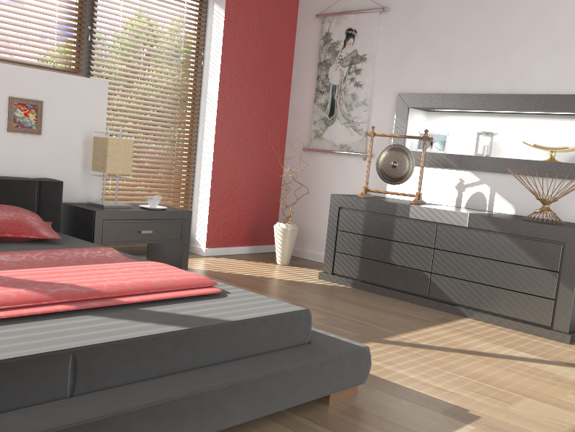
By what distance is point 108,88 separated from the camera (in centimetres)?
413

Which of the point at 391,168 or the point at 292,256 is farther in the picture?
the point at 292,256

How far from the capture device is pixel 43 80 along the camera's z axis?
382 cm

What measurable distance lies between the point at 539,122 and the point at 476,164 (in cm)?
50

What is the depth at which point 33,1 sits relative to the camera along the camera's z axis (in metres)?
4.05

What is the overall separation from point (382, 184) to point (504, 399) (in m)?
2.61

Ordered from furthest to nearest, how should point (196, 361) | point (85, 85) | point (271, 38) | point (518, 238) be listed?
point (271, 38), point (85, 85), point (518, 238), point (196, 361)

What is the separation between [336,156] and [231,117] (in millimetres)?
883

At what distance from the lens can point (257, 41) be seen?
203 inches

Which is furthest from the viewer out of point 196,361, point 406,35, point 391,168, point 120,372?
point 406,35

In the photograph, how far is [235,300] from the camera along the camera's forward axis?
2291mm

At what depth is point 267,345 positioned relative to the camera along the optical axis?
6.99 ft

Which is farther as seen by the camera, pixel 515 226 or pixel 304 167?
pixel 304 167

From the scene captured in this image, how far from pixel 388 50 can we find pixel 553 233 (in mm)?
2032

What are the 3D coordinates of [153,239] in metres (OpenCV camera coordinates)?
(-0.84, 0.15, 4.01)

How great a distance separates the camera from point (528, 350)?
10.4 ft

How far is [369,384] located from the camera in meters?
2.46

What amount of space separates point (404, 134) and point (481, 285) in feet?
4.69

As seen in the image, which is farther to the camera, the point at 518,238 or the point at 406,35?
the point at 406,35

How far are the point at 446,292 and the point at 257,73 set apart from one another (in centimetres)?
240

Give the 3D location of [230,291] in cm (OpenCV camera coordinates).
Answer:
(-21, 29, 244)

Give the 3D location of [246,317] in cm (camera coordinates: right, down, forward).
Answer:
(-13, 33, 207)

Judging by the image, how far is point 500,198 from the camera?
4.23 metres
